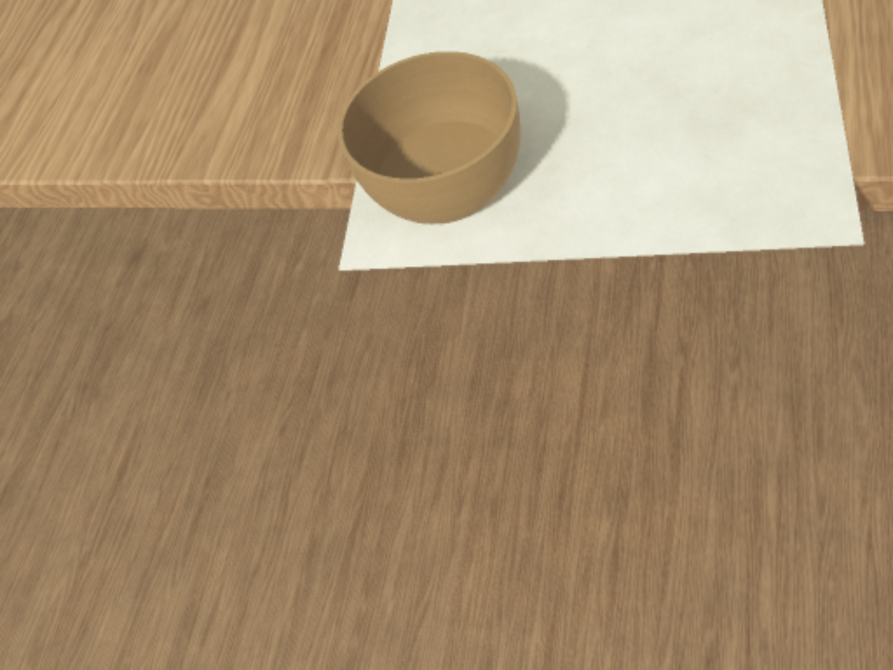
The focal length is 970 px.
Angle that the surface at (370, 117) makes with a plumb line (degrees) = 8
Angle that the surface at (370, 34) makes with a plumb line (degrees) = 90
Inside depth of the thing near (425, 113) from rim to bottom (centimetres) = 4.7
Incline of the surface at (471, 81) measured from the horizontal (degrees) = 84
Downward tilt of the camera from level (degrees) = 54
